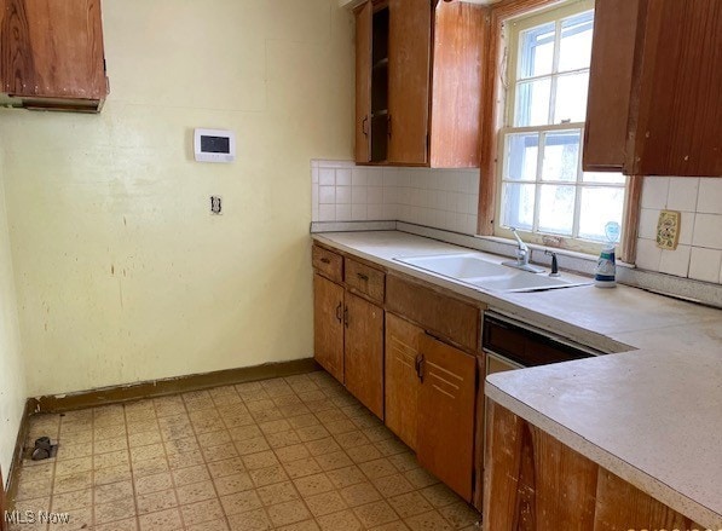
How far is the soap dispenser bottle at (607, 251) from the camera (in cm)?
203.9
